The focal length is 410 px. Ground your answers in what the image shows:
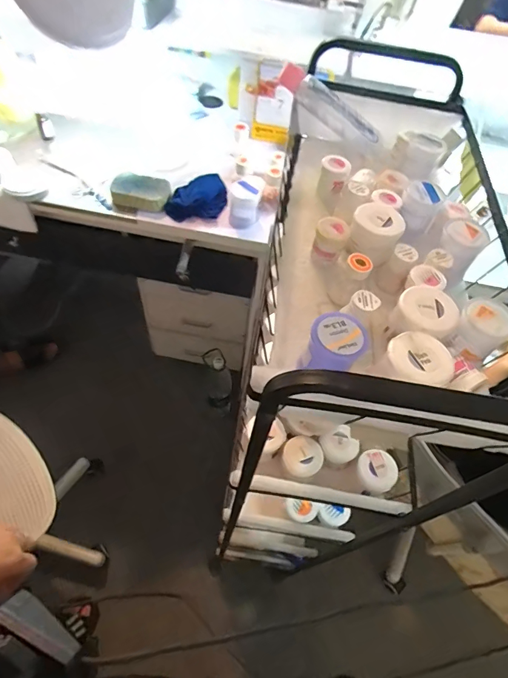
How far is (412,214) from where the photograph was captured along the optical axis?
1.433 feet

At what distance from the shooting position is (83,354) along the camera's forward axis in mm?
1729

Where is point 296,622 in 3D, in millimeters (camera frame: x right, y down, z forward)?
(127, 842, 1205)

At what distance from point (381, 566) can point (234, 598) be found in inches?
18.13

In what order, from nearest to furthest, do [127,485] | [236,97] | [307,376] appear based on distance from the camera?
1. [307,376]
2. [236,97]
3. [127,485]

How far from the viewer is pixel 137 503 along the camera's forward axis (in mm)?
1375

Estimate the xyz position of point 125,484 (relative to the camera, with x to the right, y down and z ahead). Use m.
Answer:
(-0.438, 0.496, 1.379)

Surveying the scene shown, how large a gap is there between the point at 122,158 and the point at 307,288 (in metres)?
1.236

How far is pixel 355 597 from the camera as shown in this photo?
1.209m

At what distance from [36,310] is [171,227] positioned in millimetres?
1070

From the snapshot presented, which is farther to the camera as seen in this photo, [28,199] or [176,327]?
[176,327]

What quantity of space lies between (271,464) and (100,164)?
4.184 ft

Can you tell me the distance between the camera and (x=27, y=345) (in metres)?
1.662

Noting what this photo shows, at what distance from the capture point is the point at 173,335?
1456 millimetres

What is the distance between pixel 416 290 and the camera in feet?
1.158

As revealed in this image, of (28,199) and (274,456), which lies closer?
(274,456)

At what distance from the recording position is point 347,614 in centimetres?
119.2

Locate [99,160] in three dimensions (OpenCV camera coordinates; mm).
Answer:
(-527, -607, 1379)

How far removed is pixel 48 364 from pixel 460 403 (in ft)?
5.754

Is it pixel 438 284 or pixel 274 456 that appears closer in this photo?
pixel 438 284

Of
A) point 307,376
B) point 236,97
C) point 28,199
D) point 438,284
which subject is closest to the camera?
point 307,376

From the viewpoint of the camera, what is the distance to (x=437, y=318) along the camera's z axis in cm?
33.9

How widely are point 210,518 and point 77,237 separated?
0.986 m
